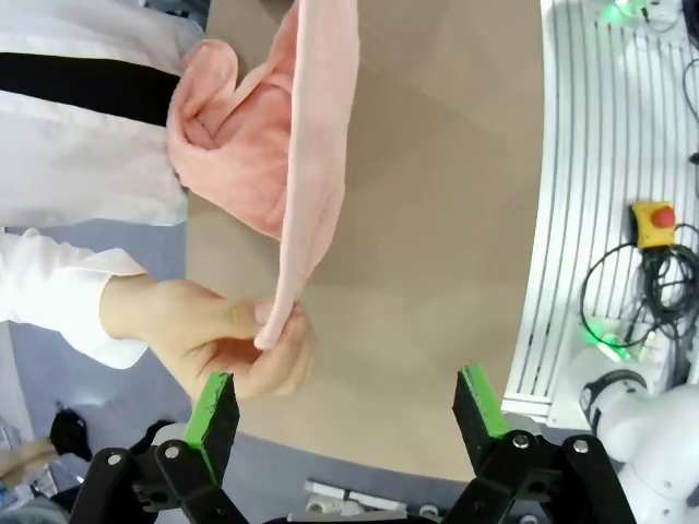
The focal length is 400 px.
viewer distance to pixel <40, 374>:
236.1 cm
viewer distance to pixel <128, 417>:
208.4 cm
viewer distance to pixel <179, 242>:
175.4 cm
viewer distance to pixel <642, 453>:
36.9 cm
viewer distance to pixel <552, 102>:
62.6 cm
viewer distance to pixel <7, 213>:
37.2 cm
